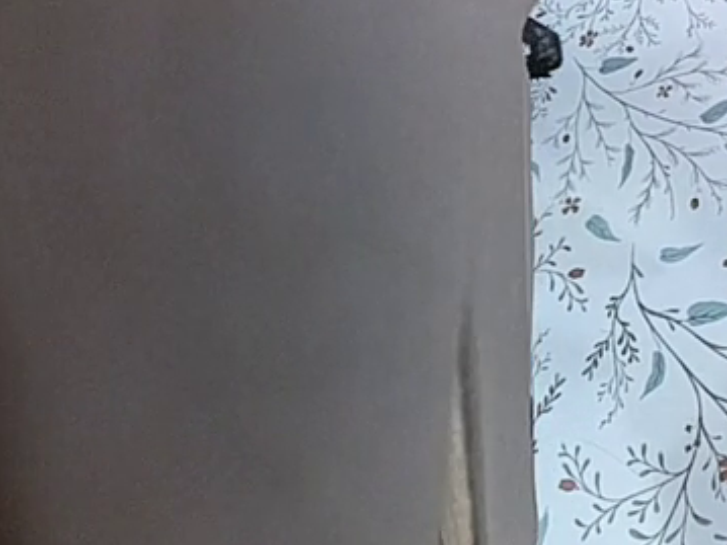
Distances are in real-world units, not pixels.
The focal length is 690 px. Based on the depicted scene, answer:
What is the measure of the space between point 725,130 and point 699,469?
0.21m

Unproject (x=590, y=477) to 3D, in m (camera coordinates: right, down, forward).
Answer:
(0.116, 0.109, 0.338)

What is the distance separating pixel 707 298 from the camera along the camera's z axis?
335mm

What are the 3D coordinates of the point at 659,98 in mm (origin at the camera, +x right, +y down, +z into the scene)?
(198, -118, 426)

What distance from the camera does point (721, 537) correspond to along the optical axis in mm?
271

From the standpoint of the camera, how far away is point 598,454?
34.2 centimetres

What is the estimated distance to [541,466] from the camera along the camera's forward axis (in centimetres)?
36.4

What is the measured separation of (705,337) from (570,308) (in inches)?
3.65

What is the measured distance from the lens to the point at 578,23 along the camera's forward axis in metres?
0.53

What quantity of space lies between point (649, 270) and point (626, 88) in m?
0.16

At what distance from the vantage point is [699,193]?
1.209 feet

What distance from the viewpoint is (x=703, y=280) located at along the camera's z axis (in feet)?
1.12

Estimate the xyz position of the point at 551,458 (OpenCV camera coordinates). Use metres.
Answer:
(0.101, 0.103, 0.361)

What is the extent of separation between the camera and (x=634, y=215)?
0.40 meters

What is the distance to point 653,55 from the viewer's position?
1.472 ft
